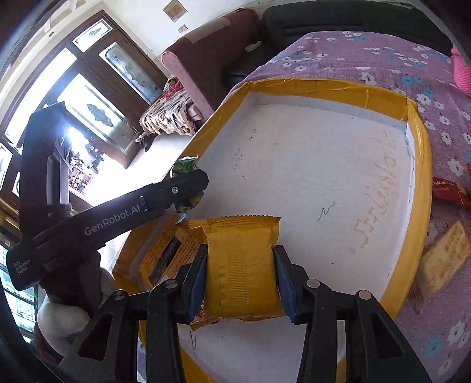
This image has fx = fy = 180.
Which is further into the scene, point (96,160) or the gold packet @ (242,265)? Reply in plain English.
Of point (96,160) and the gold packet @ (242,265), the more remote from the camera is point (96,160).
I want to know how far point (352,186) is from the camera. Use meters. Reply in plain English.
The range from the camera to point (352,186) is 0.135 meters.
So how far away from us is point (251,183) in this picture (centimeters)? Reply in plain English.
The depth of point (251,183) is 18.6 centimeters.
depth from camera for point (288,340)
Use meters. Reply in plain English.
From the lens, point (288,340) is about 0.103 meters away.
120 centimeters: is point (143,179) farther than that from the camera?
yes
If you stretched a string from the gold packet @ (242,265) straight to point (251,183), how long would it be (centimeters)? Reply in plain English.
The gold packet @ (242,265) and point (251,183) sit about 10.2 centimeters from each other.
